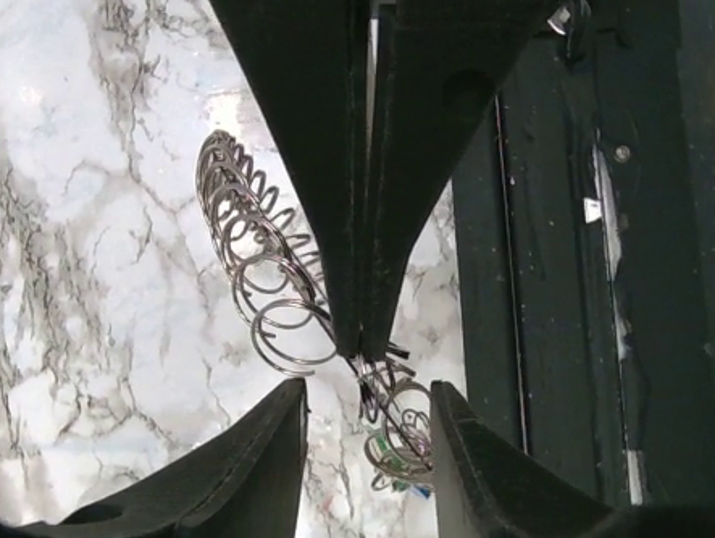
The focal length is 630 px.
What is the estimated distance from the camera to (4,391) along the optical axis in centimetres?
38.0

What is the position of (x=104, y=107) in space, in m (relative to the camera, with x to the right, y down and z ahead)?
(-0.156, -0.099, 0.406)

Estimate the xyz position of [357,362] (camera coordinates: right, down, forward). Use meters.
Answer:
(0.000, 0.024, 0.161)

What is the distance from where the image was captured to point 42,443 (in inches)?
14.82

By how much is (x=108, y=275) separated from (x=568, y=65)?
0.323 metres

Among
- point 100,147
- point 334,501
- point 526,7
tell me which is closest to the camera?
point 526,7

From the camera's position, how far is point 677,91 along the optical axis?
16.43 inches

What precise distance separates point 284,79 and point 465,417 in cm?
6.5

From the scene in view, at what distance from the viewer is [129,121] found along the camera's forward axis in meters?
0.406

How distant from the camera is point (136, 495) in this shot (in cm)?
8.2

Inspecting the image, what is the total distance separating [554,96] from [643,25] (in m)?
0.080

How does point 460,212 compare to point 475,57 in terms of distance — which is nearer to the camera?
point 475,57

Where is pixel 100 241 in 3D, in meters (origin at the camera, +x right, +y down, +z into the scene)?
(-0.155, -0.016, 0.395)

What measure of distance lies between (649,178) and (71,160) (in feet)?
1.202

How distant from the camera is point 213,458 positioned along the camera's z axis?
9.6 centimetres

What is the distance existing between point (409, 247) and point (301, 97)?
38 millimetres

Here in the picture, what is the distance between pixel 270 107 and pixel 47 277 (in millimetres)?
339

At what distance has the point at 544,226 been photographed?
1.331 feet

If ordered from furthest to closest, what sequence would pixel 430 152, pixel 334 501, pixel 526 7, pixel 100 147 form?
pixel 100 147 > pixel 334 501 > pixel 430 152 > pixel 526 7

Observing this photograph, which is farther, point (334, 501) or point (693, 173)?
point (693, 173)

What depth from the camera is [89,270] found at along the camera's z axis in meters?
0.392

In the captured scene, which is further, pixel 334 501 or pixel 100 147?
pixel 100 147

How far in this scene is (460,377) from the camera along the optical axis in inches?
15.35
